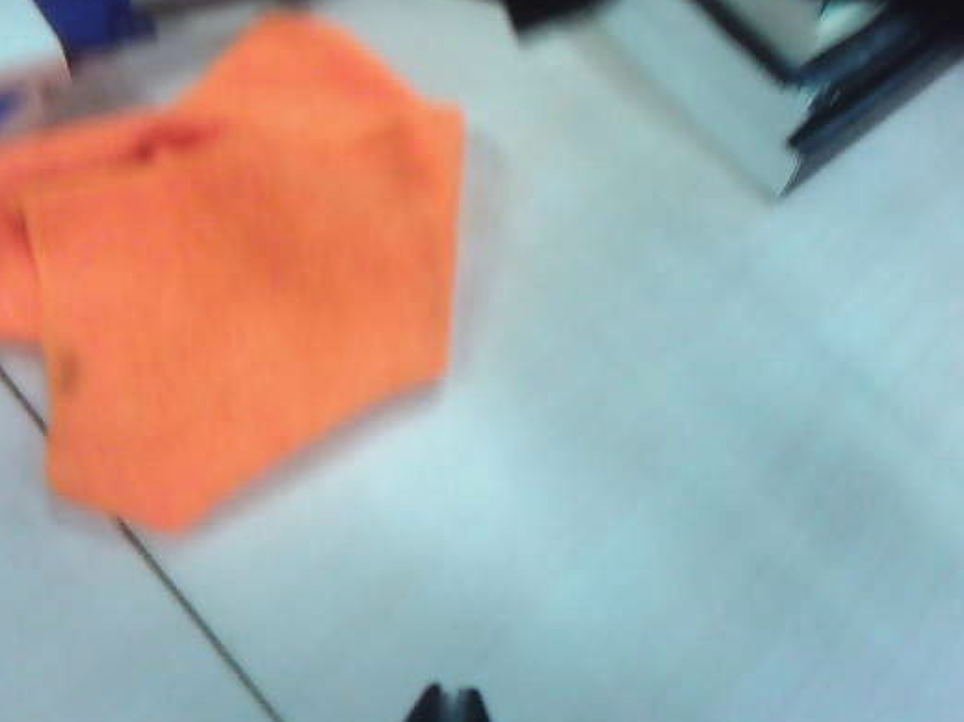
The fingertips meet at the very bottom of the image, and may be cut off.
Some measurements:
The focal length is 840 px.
The off-center distance of the rag @ (242, 327) from the gripper centerline is 9.5 centimeters left.
The remaining forward travel before the fingers are even with the rag @ (242, 327) is 20.0 centimeters.
